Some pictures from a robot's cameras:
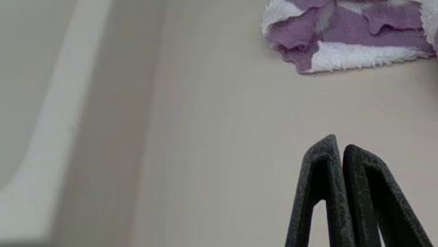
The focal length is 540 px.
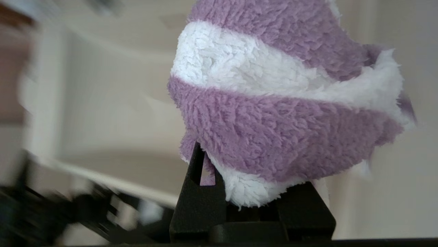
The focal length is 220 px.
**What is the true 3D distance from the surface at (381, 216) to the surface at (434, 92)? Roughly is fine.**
17 cm.

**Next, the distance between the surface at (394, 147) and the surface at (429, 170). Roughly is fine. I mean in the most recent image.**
4 cm.

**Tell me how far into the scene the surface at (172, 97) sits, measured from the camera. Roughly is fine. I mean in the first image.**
29 cm.

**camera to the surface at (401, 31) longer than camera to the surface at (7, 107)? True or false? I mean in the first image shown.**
False.

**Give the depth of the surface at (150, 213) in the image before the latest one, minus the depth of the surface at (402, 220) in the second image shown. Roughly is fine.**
-4 cm.

